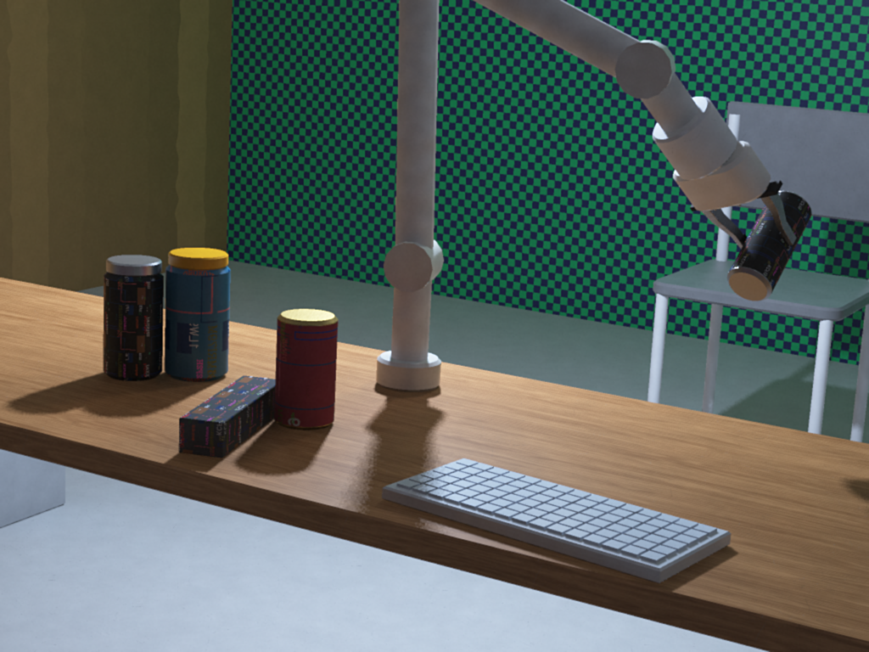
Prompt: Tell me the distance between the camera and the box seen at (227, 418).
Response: 5.3 ft

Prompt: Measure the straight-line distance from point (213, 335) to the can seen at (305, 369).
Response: 0.7 ft

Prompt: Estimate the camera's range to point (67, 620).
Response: 8.9 ft

